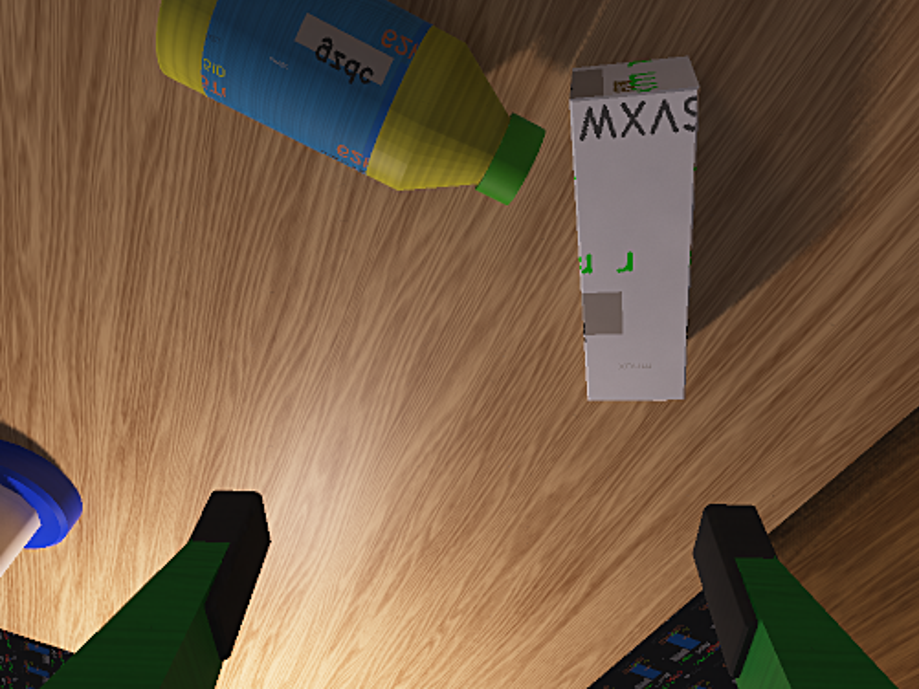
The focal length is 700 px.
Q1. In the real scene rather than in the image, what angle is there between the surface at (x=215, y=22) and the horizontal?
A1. about 14°

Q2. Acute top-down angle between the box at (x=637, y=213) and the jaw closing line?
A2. about 81°

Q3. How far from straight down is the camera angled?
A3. about 39°

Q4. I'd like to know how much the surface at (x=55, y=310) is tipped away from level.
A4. about 0°

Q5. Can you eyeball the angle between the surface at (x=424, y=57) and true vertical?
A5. about 32°

